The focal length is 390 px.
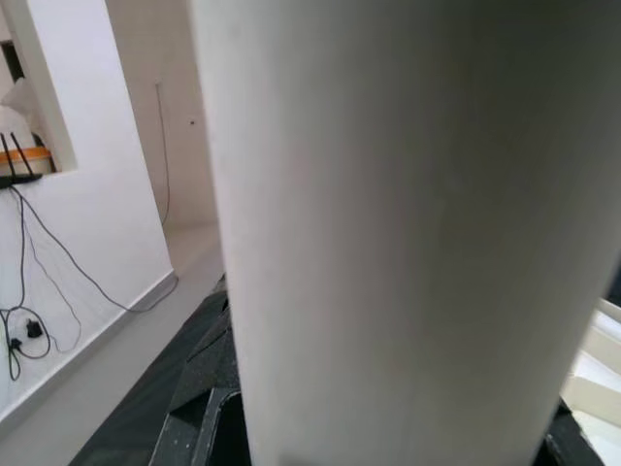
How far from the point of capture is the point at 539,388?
5.9 cm

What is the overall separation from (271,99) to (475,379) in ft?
0.157

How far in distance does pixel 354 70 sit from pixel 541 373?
5.1 centimetres

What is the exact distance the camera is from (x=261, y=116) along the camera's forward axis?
0.169ft

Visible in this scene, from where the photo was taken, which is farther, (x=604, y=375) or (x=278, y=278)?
(x=604, y=375)

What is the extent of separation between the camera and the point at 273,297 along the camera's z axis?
0.059m

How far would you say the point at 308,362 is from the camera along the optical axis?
60mm

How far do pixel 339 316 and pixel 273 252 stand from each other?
13mm

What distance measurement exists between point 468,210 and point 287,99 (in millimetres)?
27

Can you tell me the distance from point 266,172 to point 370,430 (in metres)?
0.044

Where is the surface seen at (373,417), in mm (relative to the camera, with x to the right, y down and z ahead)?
(10, 29, 61)

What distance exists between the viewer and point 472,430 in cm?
6.1

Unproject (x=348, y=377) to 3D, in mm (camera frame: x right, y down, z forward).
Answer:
(6, 22, 59)

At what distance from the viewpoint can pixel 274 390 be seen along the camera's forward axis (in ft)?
0.212

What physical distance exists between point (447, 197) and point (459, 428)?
0.037 metres

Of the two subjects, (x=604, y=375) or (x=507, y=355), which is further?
(x=604, y=375)

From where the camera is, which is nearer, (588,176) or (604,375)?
(588,176)

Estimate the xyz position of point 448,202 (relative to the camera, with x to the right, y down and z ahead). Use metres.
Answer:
(0.018, -0.004, 0.050)

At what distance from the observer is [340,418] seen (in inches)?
2.48

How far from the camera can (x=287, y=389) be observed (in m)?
0.063

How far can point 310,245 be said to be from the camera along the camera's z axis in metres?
0.053
